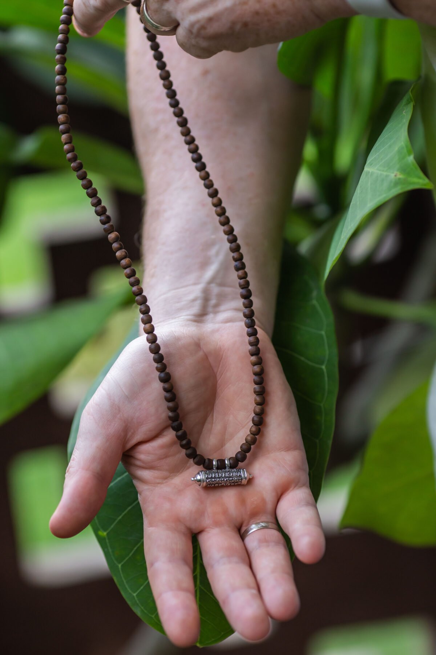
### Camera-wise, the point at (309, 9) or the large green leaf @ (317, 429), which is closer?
point at (309, 9)

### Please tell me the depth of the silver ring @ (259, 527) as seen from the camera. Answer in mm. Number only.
475

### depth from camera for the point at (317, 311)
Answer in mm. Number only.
550

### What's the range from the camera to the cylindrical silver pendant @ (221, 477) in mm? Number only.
490

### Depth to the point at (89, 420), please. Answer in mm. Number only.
477

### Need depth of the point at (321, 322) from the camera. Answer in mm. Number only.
544

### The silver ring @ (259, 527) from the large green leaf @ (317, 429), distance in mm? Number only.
74

